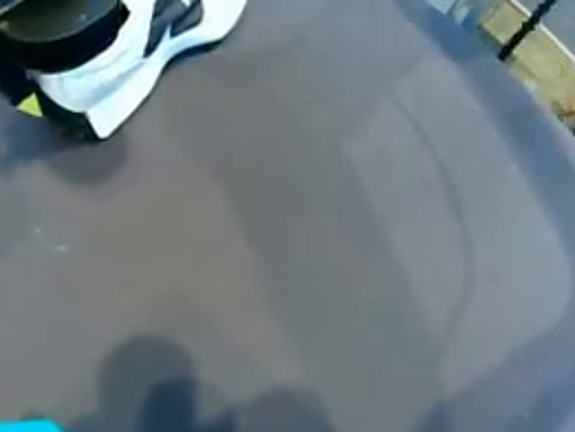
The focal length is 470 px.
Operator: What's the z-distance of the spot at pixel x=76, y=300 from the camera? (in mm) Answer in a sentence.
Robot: Along the camera's viewing axis, the spot at pixel x=76, y=300 is 327 mm out.
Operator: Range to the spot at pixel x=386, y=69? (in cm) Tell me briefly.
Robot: The spot at pixel x=386, y=69 sits 49.1 cm from the camera.
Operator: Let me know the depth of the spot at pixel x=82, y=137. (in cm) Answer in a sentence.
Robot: Along the camera's viewing axis, the spot at pixel x=82, y=137 is 38.2 cm out.
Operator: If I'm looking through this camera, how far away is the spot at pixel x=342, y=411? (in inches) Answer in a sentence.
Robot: The camera is separated from the spot at pixel x=342, y=411 by 13.4 in.
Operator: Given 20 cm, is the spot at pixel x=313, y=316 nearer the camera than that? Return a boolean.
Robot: false
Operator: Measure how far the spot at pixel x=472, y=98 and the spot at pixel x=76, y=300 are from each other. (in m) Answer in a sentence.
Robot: The 3D distance between the spot at pixel x=472, y=98 and the spot at pixel x=76, y=300 comes to 0.469 m.
